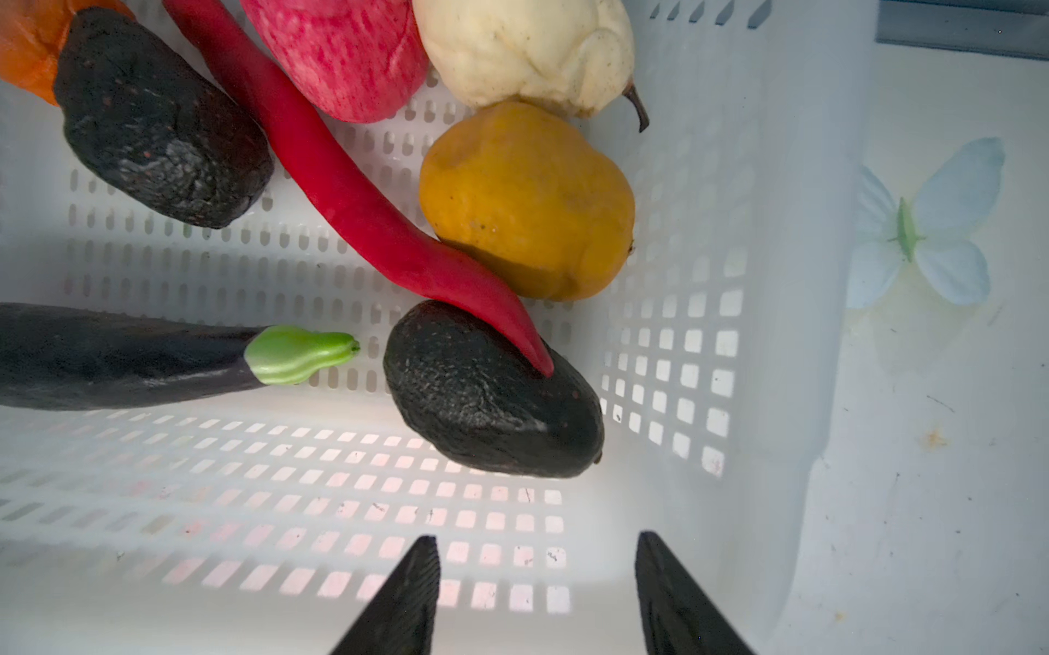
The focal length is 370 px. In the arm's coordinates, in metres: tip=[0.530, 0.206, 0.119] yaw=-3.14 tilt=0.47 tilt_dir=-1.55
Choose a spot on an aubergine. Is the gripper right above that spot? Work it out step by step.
Aubergine: at (113, 358)
Going straight down, the gripper lands at: (530, 484)
Error right in the picture ≈ -0.170 m
Error up in the picture ≈ 0.045 m
Picture right, in the arm's axes = (cos(yaw), sin(yaw)) = (cos(-3.14), sin(-3.14)) = (-1.000, -0.002)
Picture up, in the arm's axes = (-sin(yaw), cos(yaw)) = (0.002, -1.000)
Move = error right * picture right + error up * picture up = -0.170 * (-1.000, -0.002) + 0.045 * (0.002, -1.000) = (0.170, -0.045) m
New position = tip + move = (0.530, 0.206) + (0.170, -0.045) = (0.700, 0.161) m
Length of the move = sqrt(0.170^2 + (-0.045)^2) = 0.176 m
Lined up (within 0.02 m)? 0.176 >= 0.02, so no
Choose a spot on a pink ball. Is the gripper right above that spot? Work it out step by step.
Pink ball: at (340, 51)
Going straight down, the gripper lands at: (530, 484)
Error right in the picture ≈ -0.071 m
Error up in the picture ≈ 0.152 m
Picture right, in the arm's axes = (cos(yaw), sin(yaw)) = (cos(-3.14), sin(-3.14)) = (-1.000, -0.002)
Picture up, in the arm's axes = (-sin(yaw), cos(yaw)) = (0.002, -1.000)
Move = error right * picture right + error up * picture up = -0.071 * (-1.000, -0.002) + 0.152 * (0.002, -1.000) = (0.071, -0.152) m
New position = tip + move = (0.530, 0.206) + (0.071, -0.152) = (0.601, 0.054) m
Length of the move = sqrt(0.071^2 + (-0.152)^2) = 0.168 m
Lined up (within 0.02 m)? 0.168 >= 0.02, so no
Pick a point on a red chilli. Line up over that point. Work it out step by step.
Red chilli: at (351, 198)
Going straight down, the gripper lands at: (530, 484)
Error right in the picture ≈ -0.077 m
Error up in the picture ≈ 0.108 m
Picture right, in the arm's axes = (cos(yaw), sin(yaw)) = (cos(-3.14), sin(-3.14)) = (-1.000, -0.002)
Picture up, in the arm's axes = (-sin(yaw), cos(yaw)) = (0.002, -1.000)
Move = error right * picture right + error up * picture up = -0.077 * (-1.000, -0.002) + 0.108 * (0.002, -1.000) = (0.077, -0.108) m
New position = tip + move = (0.530, 0.206) + (0.077, -0.108) = (0.607, 0.098) m
Length of the move = sqrt(0.077^2 + (-0.108)^2) = 0.133 m
Already lined up (within 0.02 m)? 0.133 >= 0.02, so no
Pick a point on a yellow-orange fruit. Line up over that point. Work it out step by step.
Yellow-orange fruit: at (528, 198)
Going straight down, the gripper lands at: (530, 484)
Error right in the picture ≈ -0.001 m
Error up in the picture ≈ 0.098 m
Picture right, in the arm's axes = (cos(yaw), sin(yaw)) = (cos(-3.14), sin(-3.14)) = (-1.000, -0.002)
Picture up, in the arm's axes = (-sin(yaw), cos(yaw)) = (0.002, -1.000)
Move = error right * picture right + error up * picture up = -0.001 * (-1.000, -0.002) + 0.098 * (0.002, -1.000) = (0.001, -0.098) m
New position = tip + move = (0.530, 0.206) + (0.001, -0.098) = (0.531, 0.108) m
Length of the move = sqrt(0.001^2 + (-0.098)^2) = 0.098 m
Already lined up (within 0.02 m)? 0.098 >= 0.02, so no
